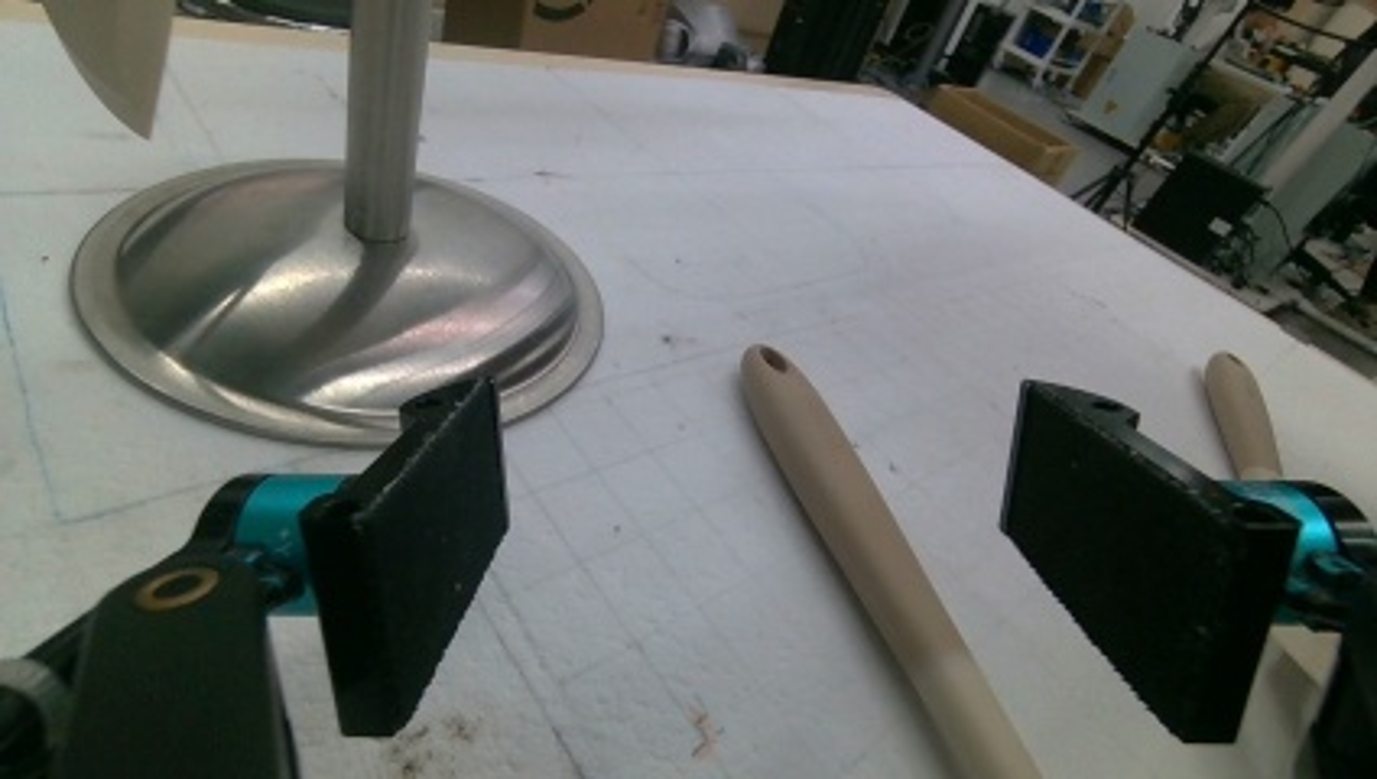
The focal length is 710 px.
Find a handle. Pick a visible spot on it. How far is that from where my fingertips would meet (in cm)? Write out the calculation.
Where the fingertips would meet: at (748, 436), depth: about 11.4 cm
Handle: at (800, 430), depth: about 22.0 cm
Ahead = object depth - fingertip depth = 22.0 - 11.4 = 10.6 cm
Right of the fingertips: about 2.5 cm
Down from the fingertips: about 0.5 cm
Total distance = sqrt(ahead^2 + right^2 + down^2) = sqrt(10.6^2 + 2.5^2 + 0.5^2) = 10.9 cm
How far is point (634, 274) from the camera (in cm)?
29.1
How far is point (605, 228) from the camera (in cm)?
31.4
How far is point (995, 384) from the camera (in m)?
0.324
